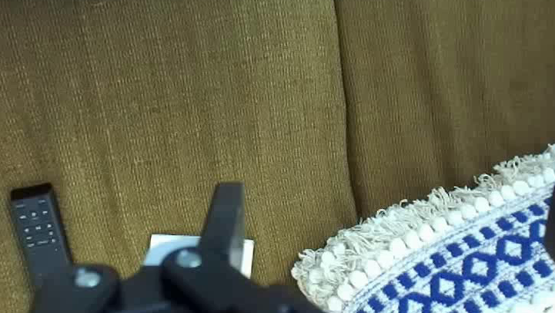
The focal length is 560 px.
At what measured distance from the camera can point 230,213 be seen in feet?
0.447

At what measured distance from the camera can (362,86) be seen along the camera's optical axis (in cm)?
69.7

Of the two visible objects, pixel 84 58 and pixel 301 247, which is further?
pixel 301 247

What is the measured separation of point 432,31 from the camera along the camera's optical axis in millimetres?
693

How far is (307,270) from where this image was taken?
69.6 centimetres

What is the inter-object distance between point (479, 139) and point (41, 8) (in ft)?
1.806

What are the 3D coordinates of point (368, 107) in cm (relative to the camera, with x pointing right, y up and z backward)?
(11.4, 6.1, -70.3)

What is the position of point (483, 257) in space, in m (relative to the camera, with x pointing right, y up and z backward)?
(0.228, -0.112, -0.623)

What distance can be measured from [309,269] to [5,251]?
0.359 meters

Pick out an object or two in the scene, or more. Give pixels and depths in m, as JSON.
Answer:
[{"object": "blue-and-white pillow", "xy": [474, 274], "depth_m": 0.613}]

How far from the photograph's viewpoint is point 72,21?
24.21 inches

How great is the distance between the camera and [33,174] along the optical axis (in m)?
0.647

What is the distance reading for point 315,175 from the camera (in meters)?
0.706

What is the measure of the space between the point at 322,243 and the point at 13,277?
0.374 m

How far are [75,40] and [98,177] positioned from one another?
0.512 feet

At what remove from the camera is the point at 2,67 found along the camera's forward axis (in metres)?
0.616

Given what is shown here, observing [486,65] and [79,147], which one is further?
[486,65]

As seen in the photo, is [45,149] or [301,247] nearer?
[45,149]
